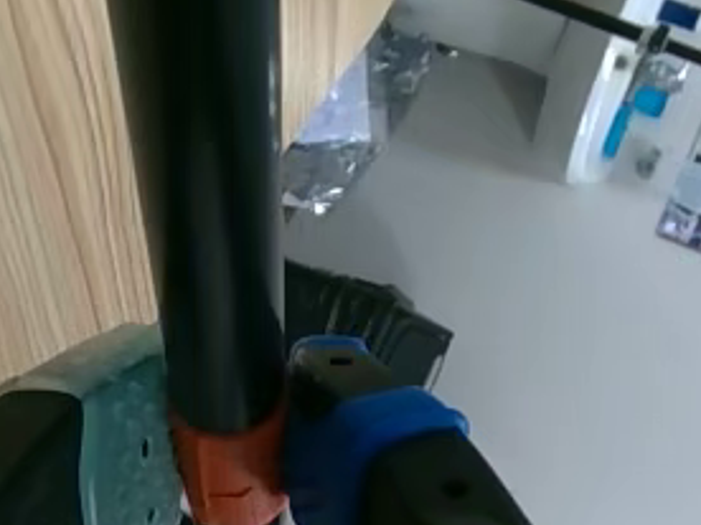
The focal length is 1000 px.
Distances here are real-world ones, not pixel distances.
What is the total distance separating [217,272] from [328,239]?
7.377 ft

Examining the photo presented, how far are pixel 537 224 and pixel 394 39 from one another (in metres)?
0.516

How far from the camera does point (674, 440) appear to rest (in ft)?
7.050

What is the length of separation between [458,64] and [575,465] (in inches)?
36.80

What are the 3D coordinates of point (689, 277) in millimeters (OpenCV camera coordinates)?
(726, 35, 2149)

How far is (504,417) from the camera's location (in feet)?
7.360

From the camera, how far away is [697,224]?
7.056 ft

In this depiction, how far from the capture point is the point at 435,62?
2.287 meters

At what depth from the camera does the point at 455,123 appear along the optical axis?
2281mm

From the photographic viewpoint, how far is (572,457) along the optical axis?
2202 millimetres

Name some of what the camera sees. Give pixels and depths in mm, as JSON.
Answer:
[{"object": "rod", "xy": [181, 64], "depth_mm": 80}]

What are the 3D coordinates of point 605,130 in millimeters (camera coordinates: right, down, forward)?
(513, -264, 2042)

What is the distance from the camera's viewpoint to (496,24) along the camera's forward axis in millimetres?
2010

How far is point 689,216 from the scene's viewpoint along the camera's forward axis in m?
2.155

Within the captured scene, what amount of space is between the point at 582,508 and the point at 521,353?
37.0 centimetres

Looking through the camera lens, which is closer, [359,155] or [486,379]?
[359,155]

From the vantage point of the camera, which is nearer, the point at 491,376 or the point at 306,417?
the point at 306,417
